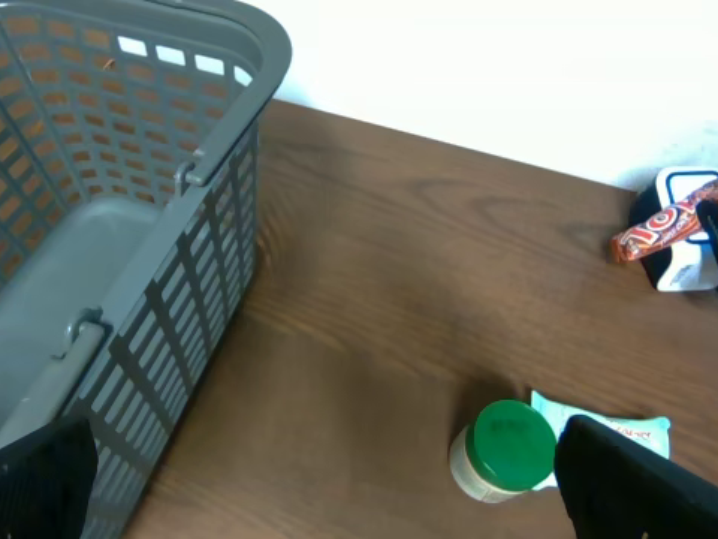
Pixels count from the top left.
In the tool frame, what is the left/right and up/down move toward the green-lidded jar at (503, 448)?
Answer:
Right: 14.0 centimeters / down: 21.7 centimeters.
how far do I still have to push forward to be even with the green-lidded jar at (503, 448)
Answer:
20.5 centimeters.
